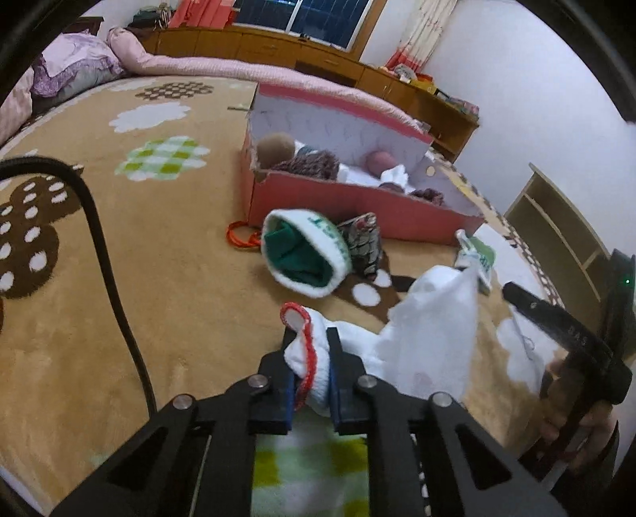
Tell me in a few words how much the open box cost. Can't tell from the photo.
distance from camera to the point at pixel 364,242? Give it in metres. About 0.167 meters.
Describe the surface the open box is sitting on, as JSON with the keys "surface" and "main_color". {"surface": "bed", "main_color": "tan"}
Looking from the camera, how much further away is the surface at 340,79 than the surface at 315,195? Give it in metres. About 1.539 meters.
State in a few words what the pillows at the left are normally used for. Resting the head on.
